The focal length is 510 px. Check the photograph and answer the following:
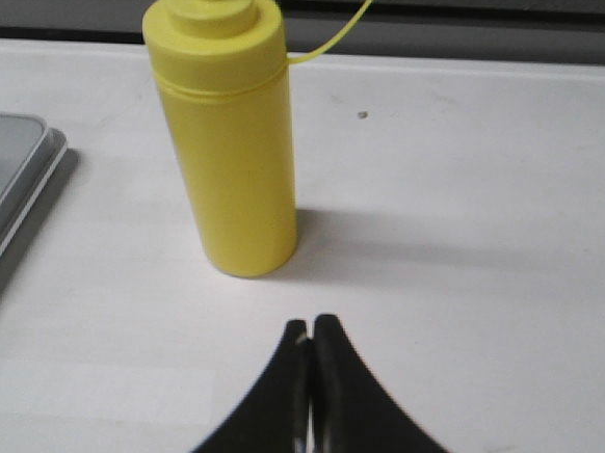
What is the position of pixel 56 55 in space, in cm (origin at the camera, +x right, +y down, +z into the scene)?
(-23.2, -16.2, 49.0)

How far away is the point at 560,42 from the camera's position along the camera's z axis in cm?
47.5

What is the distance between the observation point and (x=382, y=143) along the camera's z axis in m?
0.416

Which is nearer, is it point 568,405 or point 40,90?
point 568,405

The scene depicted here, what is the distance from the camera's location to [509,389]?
0.291 metres

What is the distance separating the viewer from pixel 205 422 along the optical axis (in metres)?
0.285

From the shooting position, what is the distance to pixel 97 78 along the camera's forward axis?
0.468 metres

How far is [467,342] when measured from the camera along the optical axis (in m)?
0.311

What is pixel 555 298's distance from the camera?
327 mm

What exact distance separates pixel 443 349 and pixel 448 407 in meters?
0.035

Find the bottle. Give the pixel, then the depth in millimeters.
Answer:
(229,136), 229 millimeters

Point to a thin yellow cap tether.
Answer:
[341,30]

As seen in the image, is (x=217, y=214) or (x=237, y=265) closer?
(x=217, y=214)

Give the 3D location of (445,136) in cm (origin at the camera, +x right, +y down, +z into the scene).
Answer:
(11.8, -7.4, 42.0)

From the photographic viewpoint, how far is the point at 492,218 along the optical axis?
0.367m

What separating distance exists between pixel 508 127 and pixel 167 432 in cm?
34.3

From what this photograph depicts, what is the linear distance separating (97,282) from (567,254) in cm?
31.3

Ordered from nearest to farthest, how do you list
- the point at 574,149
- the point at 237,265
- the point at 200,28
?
the point at 200,28 → the point at 237,265 → the point at 574,149

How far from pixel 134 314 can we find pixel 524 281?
0.251 metres
